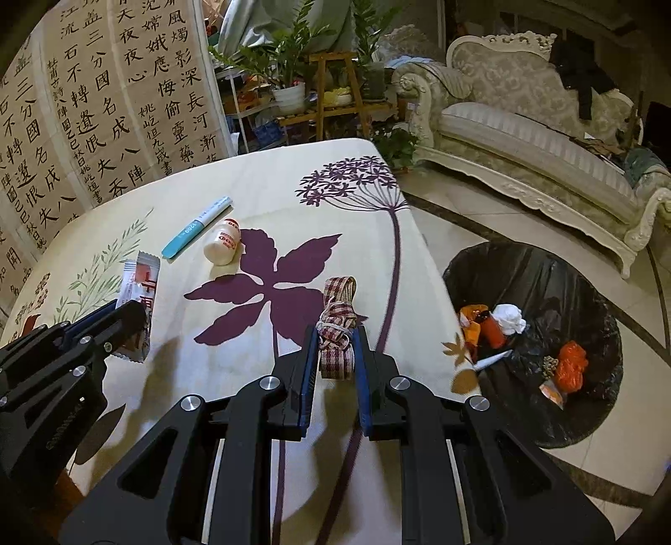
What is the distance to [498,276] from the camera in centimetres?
31.1

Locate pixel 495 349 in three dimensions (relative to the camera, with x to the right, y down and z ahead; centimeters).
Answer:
(20.8, 10.3, 28.2)

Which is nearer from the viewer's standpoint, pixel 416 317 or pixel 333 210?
pixel 416 317

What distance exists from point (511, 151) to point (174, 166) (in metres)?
1.558

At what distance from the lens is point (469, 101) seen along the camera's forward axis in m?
1.322

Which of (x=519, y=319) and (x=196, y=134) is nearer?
(x=519, y=319)

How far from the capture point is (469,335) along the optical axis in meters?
0.290

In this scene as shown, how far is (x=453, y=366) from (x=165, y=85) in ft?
3.608

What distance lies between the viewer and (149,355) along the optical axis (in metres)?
0.146

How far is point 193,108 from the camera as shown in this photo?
2.418ft

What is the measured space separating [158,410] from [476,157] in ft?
5.173

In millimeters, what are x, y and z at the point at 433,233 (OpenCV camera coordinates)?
(450, -172, 1132)

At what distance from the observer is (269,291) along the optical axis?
0.179 m

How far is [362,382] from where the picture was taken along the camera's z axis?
82 mm

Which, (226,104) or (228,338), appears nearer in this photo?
(228,338)

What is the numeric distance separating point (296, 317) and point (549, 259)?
0.349m

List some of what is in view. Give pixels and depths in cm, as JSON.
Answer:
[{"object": "black-lined trash bin", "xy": [545, 277], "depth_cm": 27.6}, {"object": "teal tube", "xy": [195, 229], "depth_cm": 23.1}, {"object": "floral tablecloth", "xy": [252, 185], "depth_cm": 29.2}, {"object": "plaid ribbon", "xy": [338, 327], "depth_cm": 11.9}]

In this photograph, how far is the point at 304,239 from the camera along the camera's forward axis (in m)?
0.212
